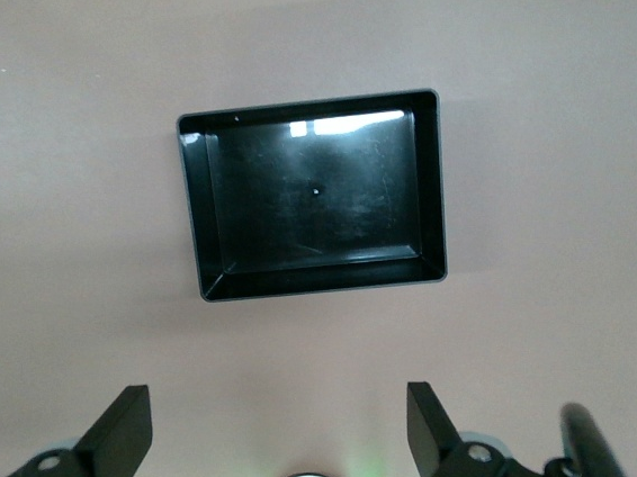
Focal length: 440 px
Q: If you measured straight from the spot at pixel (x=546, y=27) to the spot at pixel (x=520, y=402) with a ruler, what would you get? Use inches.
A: 22.0
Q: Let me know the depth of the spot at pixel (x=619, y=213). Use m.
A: 0.638
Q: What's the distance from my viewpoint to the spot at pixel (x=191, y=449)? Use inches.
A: 28.7
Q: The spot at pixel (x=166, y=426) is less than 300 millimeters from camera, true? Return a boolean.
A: False
